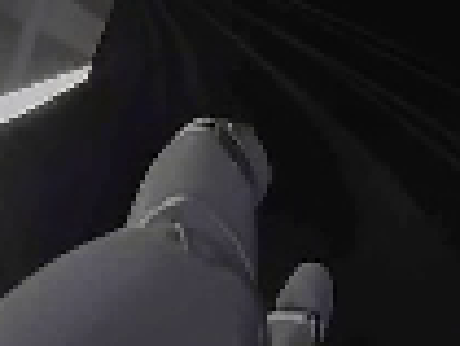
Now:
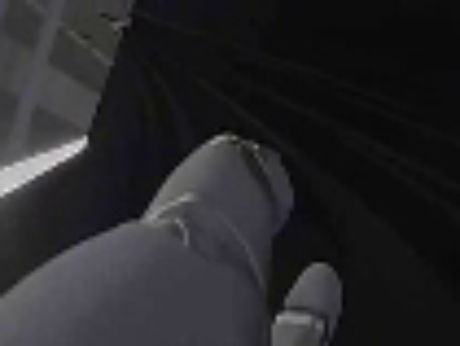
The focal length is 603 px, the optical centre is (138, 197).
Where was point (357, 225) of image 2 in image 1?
[362, 175]
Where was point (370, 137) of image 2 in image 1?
[379, 84]
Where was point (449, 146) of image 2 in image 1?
[459, 99]
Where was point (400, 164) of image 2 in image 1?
[409, 113]
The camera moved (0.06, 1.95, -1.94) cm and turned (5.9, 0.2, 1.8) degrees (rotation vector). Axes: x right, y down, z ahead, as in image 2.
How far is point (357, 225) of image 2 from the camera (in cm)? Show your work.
Same point in image 1: (362, 175)
Lens distortion: too large to triangulate
Depth by eye ~ 103.6 cm
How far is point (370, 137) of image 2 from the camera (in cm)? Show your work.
Same point in image 1: (379, 84)
Lens distortion: too large to triangulate
Depth by eye ~ 111.5 cm
